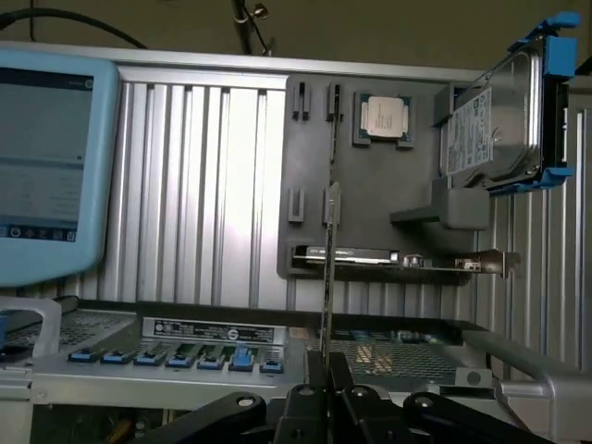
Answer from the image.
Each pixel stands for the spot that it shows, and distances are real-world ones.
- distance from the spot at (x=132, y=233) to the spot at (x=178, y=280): 6.9 cm.
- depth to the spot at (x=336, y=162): 38.6 cm.
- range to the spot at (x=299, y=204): 37.8 cm.
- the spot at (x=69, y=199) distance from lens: 34.8 cm.
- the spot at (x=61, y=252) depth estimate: 34.1 cm.
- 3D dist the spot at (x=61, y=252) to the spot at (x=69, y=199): 5.2 cm.
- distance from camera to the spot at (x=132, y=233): 37.9 cm.
